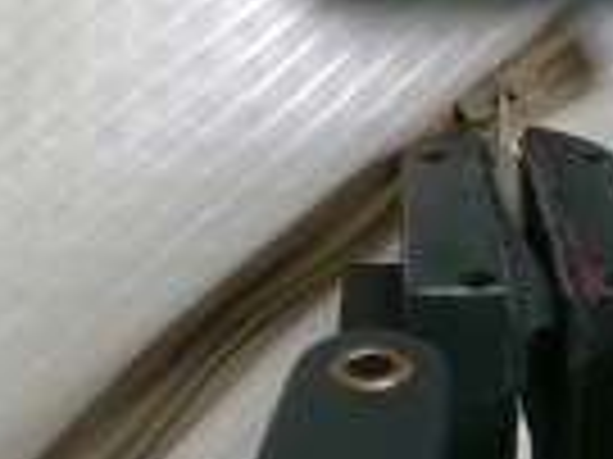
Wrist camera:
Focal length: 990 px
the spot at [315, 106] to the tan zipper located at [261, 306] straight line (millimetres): 28
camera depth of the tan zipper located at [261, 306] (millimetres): 128
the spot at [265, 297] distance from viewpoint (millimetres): 129
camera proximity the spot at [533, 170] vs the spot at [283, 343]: spot at [533, 170]
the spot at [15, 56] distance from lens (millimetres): 134
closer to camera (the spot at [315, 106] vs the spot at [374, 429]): spot at [374, 429]
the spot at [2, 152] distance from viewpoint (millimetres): 135
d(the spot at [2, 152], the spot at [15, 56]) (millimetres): 13
